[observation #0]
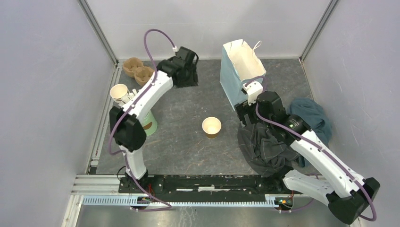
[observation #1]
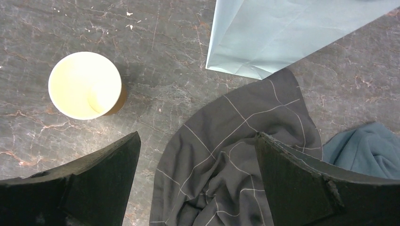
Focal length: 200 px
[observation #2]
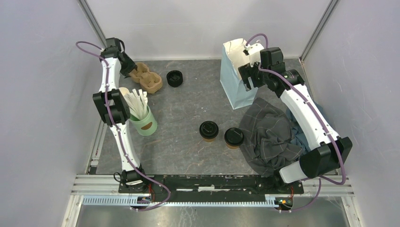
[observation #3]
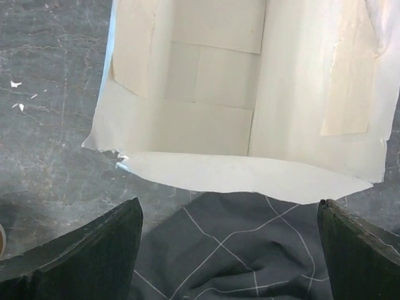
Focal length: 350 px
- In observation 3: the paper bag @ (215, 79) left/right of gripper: left
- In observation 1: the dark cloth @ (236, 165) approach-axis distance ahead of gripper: 49 mm
